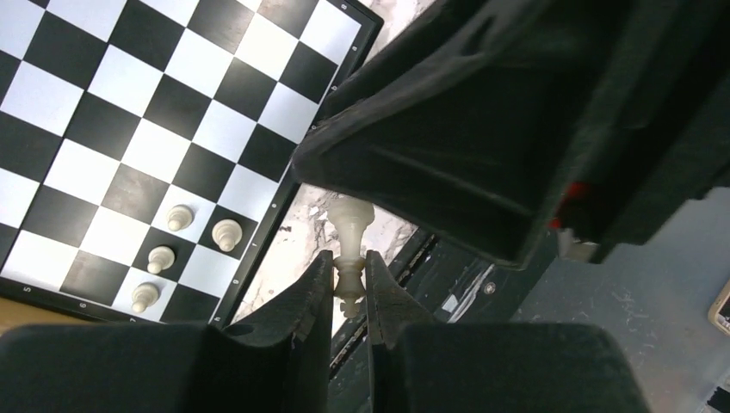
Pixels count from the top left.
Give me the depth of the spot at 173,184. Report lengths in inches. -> 9.7 inches
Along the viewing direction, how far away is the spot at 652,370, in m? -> 0.472 meters
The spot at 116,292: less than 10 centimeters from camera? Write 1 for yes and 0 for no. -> 0
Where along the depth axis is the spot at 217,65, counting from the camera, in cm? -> 24.0 centimeters
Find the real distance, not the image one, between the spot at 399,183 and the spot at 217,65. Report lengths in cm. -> 18.4 centimeters
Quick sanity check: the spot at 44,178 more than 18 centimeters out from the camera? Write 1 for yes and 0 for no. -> 1
